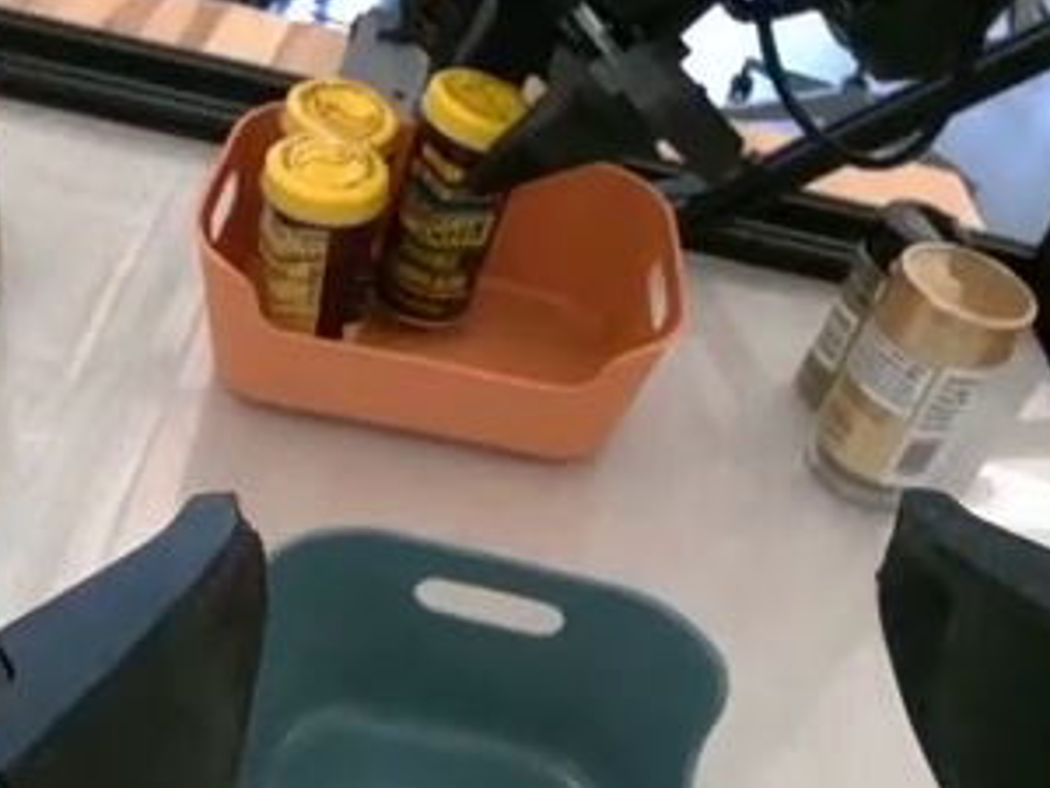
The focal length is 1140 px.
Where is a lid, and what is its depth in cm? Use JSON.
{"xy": [474, 103], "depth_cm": 47.6}
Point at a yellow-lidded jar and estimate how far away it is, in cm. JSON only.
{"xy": [327, 187], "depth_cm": 43.2}
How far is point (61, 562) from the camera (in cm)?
41.2
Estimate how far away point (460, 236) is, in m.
0.501
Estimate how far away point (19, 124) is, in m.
0.622
